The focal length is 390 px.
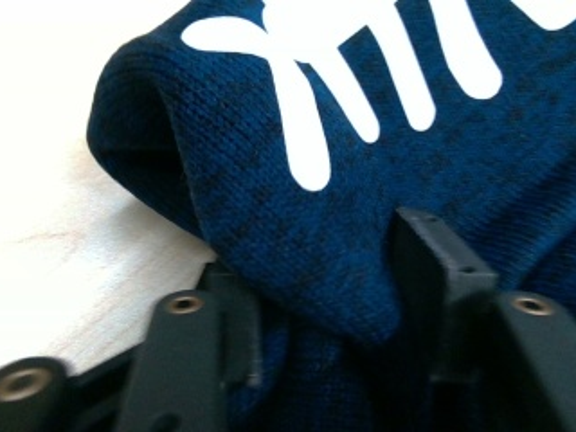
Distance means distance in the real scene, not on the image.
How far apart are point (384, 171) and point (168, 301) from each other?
6.2cm

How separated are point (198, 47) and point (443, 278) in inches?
2.52

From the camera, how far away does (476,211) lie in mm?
110

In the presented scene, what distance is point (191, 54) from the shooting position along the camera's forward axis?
2.84 inches

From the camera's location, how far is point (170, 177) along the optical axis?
0.088m

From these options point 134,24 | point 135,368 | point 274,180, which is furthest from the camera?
point 134,24

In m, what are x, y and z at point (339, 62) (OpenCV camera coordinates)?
(0.013, -0.039, 0.097)

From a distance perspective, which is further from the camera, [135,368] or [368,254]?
[368,254]

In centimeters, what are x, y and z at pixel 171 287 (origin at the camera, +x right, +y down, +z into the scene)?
(-3.2, 1.9, 10.7)

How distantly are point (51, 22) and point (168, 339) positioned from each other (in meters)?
0.130

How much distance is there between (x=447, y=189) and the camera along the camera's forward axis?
110mm

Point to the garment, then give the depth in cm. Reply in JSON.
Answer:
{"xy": [458, 135], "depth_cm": 11.5}

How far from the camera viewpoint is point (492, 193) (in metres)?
0.113

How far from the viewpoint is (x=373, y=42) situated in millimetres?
104

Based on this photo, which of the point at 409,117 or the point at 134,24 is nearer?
the point at 409,117

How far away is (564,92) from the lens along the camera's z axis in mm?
126

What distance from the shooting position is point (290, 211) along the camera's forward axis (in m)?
0.077

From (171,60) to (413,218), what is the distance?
0.063 metres
